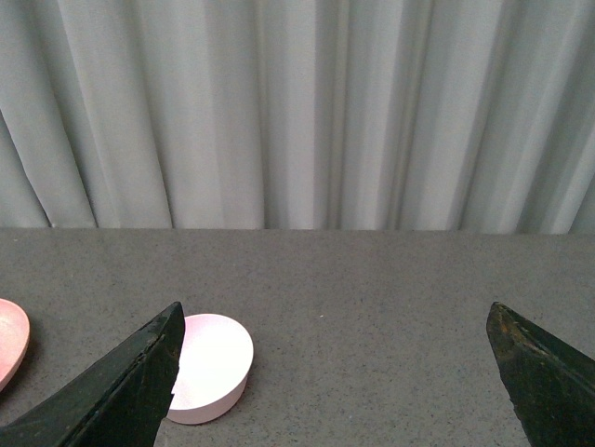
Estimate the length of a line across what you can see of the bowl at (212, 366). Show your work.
Real size ≈ 11.7 cm
Edge pixels: (203, 423), (223, 316)
Apparent size = sqrt((223 - 203)^2 + (423 - 316)^2) = 109 px
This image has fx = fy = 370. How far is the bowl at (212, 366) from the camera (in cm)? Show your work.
Depth = focal length * real size / apparent size = 370 * 11.7 / 109 = 39.7 cm
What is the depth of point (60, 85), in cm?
58.5
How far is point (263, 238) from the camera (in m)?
0.673
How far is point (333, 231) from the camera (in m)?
0.700
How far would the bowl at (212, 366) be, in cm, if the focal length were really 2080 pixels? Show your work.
Depth = focal length * real size / apparent size = 2080 * 11.7 / 109 = 223.3 cm
